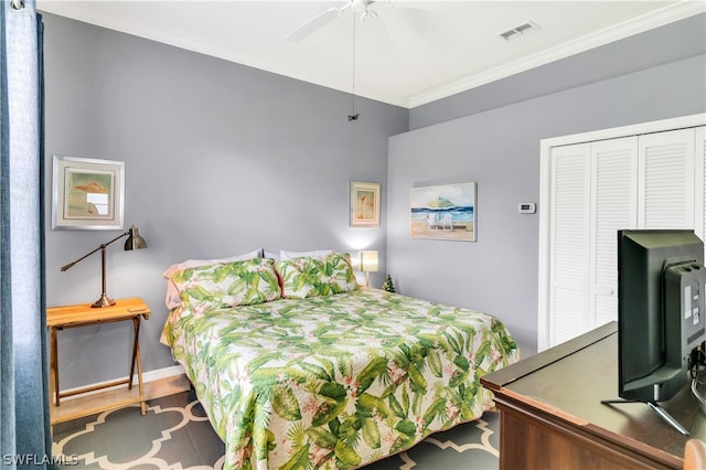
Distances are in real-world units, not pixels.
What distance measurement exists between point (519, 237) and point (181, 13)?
3.35 m

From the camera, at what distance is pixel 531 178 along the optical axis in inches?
131

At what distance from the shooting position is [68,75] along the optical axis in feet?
9.00

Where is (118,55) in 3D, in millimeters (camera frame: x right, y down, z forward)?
(-1836, -1404, 2932)

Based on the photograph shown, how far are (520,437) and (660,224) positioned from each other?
2.42 m

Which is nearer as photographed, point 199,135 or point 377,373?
point 377,373

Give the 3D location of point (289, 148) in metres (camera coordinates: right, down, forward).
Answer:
(-0.66, -0.90, 3.87)

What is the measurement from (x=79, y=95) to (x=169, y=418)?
242cm

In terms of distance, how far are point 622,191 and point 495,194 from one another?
3.37ft

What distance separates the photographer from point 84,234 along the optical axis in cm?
282

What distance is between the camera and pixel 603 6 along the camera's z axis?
2.72 m

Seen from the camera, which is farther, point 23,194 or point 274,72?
point 274,72

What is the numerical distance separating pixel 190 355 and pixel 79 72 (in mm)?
2243

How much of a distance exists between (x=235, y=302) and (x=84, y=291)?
113cm

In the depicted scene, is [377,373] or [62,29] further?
[62,29]

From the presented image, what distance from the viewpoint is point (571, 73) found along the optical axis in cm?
329

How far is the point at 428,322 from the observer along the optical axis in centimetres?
250

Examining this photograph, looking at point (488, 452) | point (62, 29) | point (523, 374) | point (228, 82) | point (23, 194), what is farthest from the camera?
point (228, 82)

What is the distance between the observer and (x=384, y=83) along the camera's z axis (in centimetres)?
422

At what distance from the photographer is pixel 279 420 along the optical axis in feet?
5.30

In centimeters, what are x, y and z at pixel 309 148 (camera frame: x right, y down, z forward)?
(-47, -93, 402)

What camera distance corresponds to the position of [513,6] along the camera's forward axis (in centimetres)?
273

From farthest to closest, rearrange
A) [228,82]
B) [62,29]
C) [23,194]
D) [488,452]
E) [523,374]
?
1. [228,82]
2. [62,29]
3. [488,452]
4. [23,194]
5. [523,374]
